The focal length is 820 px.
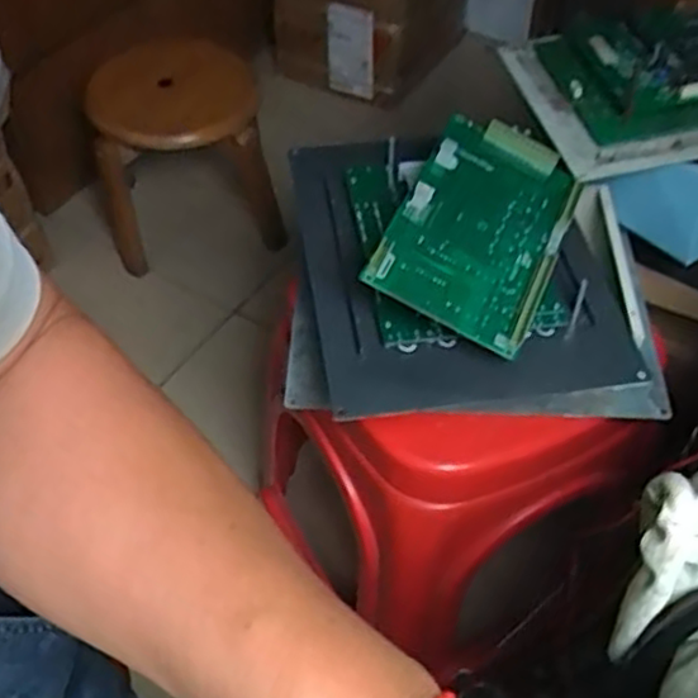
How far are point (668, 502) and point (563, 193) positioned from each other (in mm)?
355

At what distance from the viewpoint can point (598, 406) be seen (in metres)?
0.65

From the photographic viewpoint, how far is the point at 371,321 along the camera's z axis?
0.61m

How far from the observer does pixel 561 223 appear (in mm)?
631

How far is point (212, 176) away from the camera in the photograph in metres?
1.42

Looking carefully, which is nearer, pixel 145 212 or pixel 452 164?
pixel 452 164

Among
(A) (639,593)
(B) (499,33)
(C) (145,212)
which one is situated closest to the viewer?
(A) (639,593)

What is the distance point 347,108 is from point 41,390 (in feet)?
4.75

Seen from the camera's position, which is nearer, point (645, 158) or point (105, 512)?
point (105, 512)

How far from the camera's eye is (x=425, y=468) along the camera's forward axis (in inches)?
24.53

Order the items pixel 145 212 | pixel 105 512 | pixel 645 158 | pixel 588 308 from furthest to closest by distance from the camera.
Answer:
pixel 145 212
pixel 645 158
pixel 588 308
pixel 105 512

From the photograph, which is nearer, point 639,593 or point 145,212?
point 639,593

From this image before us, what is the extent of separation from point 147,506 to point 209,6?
1.43 metres

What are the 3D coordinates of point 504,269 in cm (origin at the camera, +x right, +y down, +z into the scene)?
(11.2, -5.7, 59.3)

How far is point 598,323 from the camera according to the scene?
24.45 inches

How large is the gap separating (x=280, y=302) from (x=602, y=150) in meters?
0.68

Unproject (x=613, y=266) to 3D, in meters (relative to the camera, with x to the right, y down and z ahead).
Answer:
(0.209, -0.065, 0.651)

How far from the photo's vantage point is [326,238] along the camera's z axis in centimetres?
68.1

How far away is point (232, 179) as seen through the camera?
140.8 centimetres

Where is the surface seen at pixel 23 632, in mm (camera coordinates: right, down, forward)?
(-156, 136, 386)

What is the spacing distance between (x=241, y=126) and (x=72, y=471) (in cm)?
96.4

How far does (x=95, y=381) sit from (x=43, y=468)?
0.04 meters

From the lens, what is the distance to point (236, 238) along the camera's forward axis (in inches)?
56.77
